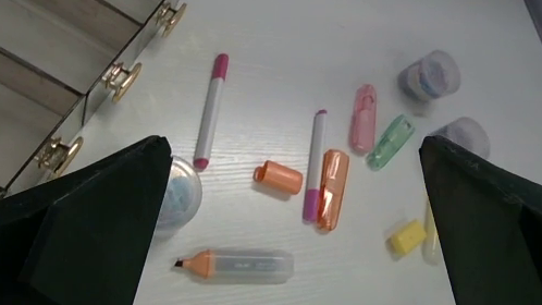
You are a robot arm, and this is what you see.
how far left or right do the fingers have to go to be in line with the yellow stub near (403, 241)
Report lengths in centimeters. Answer in JSON. Count right as positive. Answer: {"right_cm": 10.0}
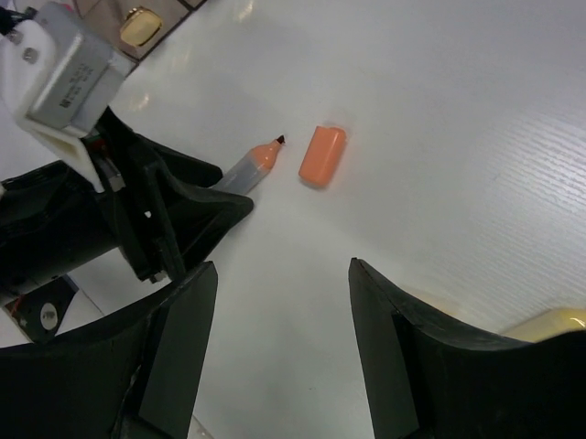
how far left or right do the fingers have to go to be in line with the orange cap near (318, 168)
Report lengths in centimeters. Answer in JSON. Use signs: + is right. Answer: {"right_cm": 2.2}
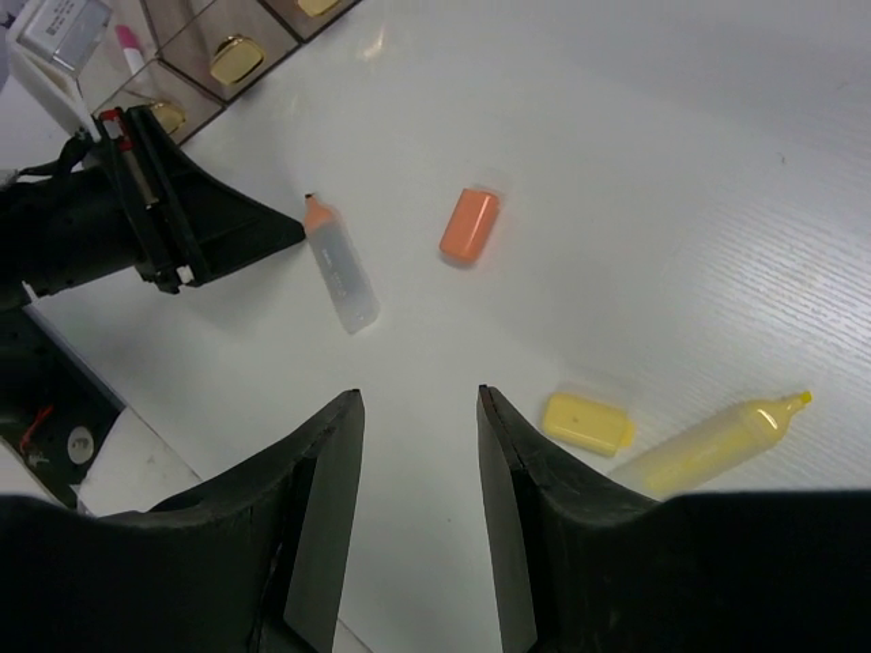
how far left or right do the fingers have to go to be in line with the orange highlighter near (477, 211)
Report lengths in centimeters. Answer in JSON. Count right as positive. Answer: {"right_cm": 2.8}
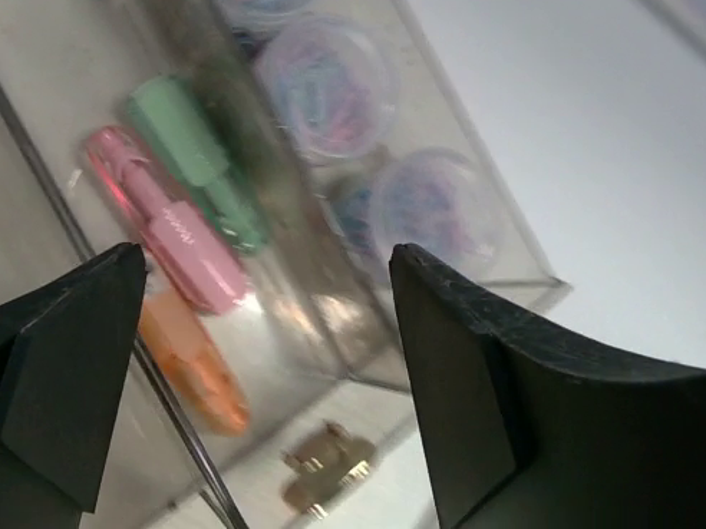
how far left or right do the fingers have to go to be in line with the orange highlighter near (190, 360)
Report lengths in centimeters. Answer in JSON. Count right as positive. Answer: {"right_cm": -3.1}
